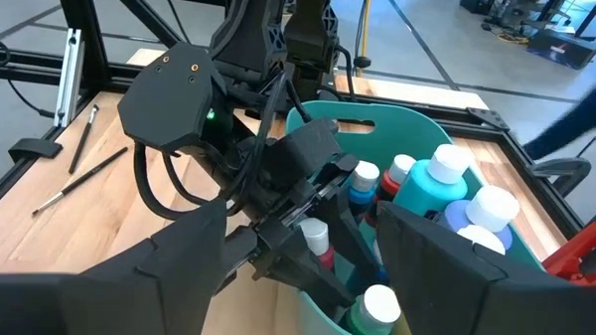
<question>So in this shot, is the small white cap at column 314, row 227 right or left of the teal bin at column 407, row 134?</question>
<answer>left</answer>
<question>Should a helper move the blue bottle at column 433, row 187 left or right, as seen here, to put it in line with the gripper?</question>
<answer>left</answer>
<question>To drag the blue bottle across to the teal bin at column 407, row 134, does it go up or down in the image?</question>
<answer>up</answer>
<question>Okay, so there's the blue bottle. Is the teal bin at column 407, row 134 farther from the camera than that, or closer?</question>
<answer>farther</answer>
